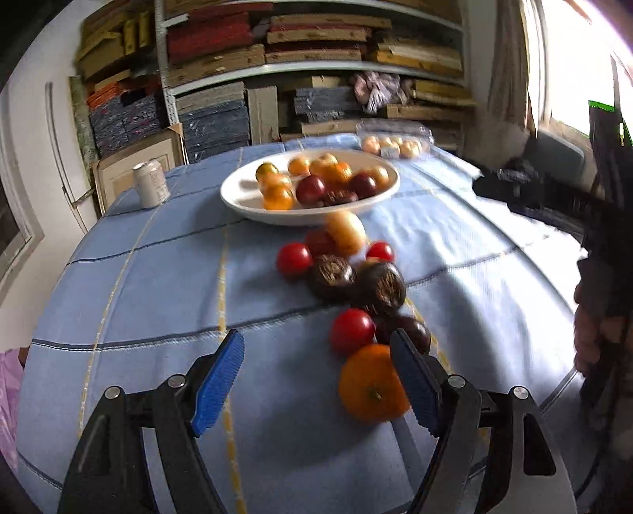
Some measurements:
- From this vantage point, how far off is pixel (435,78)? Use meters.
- ~1.072 m
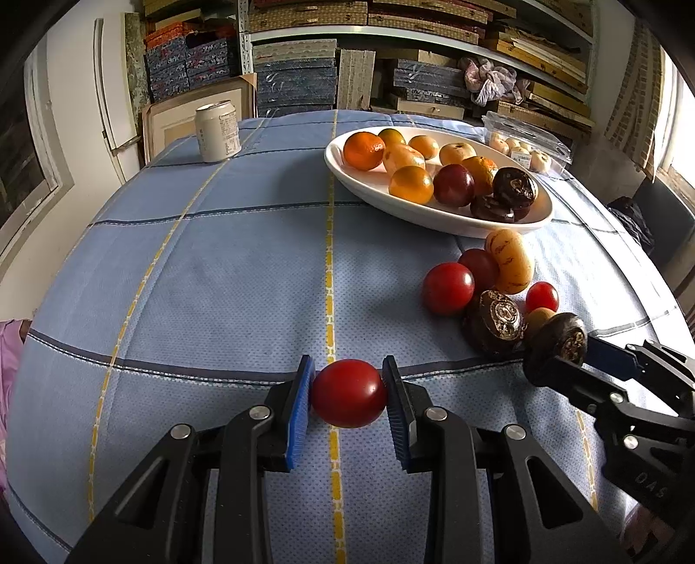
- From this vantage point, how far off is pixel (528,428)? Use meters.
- ~0.115 m
